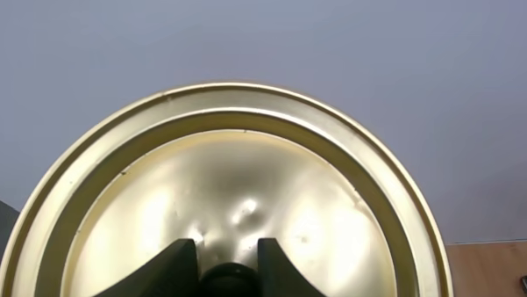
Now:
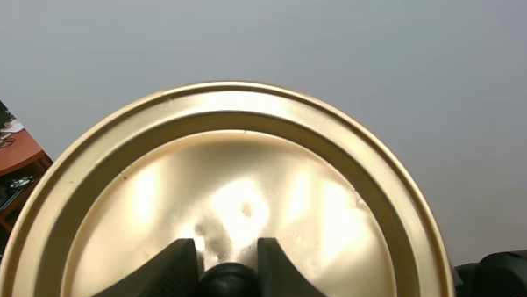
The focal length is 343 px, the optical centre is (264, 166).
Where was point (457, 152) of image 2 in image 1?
[487, 107]
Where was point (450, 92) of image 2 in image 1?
[507, 14]
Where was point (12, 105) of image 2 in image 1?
out of view
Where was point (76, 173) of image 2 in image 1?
moved
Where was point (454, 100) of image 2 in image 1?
[509, 28]
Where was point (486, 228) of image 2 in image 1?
[492, 196]
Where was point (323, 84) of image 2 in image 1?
out of view
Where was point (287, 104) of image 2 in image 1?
moved
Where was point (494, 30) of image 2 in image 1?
out of view
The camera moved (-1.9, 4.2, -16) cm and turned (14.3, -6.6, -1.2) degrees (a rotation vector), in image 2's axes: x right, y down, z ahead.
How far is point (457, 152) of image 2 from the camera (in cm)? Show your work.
Match in image 1: (487, 107)
Lens distortion: small
With the camera's turn undone = (487, 107) rotated by (-14.3, 6.6, 1.2) degrees = (546, 197)
Shift in x = 546 - 457 = 89 px
Pixels from centre = 546 - 264 = 282 px
Depth = (focal length * move right - pixels from centre * move ahead) / shift = (343 * (-1.9) - 282 * (-16)) / 89 = (-651.7 - (-4512)) / 89 = 3860.3 / 89 = 43.4 cm
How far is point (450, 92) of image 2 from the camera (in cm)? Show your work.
Match in image 1: (507, 14)
Lens distortion: small
With the camera's turn undone = (507, 14) rotated by (-14.3, 6.6, 1.2) degrees = (552, 105)
Shift in x = 552 - 450 = 102 px
Pixels from centre = 552 - 264 = 288 px
Depth = (focal length * move right - pixels from centre * move ahead) / shift = (343 * (-1.9) - 288 * (-16)) / 102 = (-651.7 - (-4608)) / 102 = 3956.3 / 102 = 38.8 cm
